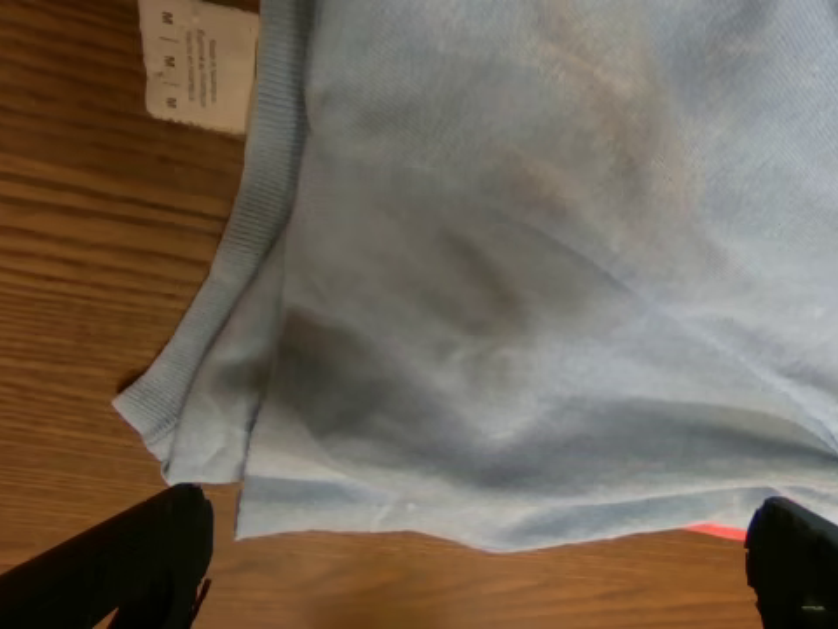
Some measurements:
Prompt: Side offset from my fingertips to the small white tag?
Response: Maybe 6.1 cm to the left.

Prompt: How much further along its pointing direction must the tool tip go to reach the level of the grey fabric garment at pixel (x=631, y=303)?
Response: Around 8.5 cm to go.

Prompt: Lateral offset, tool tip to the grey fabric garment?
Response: Approximately 4.5 cm to the right.

